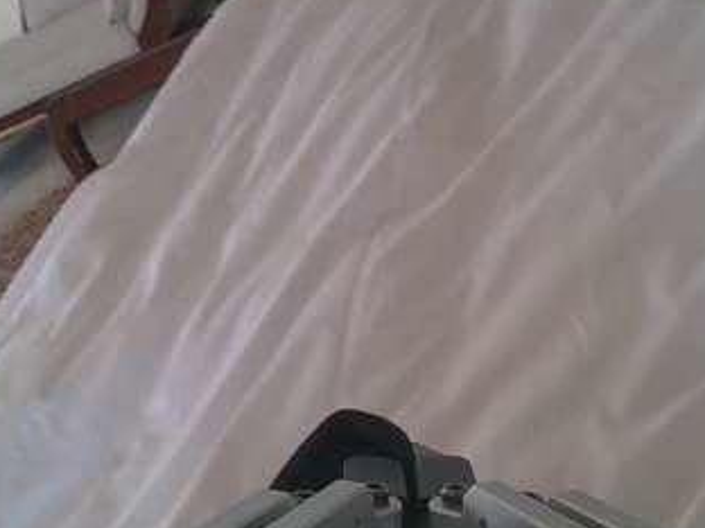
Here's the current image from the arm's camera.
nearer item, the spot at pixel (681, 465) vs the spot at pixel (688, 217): The spot at pixel (681, 465).
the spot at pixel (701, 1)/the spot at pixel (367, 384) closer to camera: The spot at pixel (367, 384).
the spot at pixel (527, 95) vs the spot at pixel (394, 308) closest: The spot at pixel (394, 308).
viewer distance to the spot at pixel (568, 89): 78.3 cm.
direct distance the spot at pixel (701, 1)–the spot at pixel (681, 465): 48.7 cm.
